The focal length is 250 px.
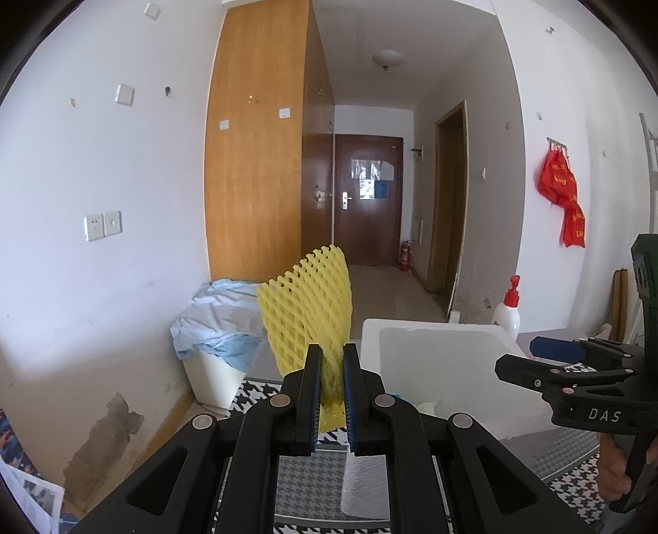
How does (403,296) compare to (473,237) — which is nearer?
(473,237)

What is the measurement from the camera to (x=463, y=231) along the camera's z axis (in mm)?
1959

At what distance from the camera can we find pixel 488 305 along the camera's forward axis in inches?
60.41

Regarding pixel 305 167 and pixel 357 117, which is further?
pixel 357 117

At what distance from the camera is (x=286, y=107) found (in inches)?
43.66

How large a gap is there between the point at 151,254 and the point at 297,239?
0.766 meters

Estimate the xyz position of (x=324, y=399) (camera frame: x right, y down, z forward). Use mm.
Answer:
(-3, 54, 112)

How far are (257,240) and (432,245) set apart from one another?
7.041 feet

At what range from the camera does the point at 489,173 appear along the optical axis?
142.3 cm

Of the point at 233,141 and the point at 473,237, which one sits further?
the point at 473,237

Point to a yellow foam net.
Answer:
(306,306)

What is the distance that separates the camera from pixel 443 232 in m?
2.630

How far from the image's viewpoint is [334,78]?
7.406ft

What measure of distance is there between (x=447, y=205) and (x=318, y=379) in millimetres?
2903

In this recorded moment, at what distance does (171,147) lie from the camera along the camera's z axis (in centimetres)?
91.1

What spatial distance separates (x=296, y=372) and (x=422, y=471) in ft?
0.209

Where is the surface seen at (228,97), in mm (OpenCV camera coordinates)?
(-603, -1105, 1084)

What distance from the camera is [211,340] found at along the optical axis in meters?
1.011
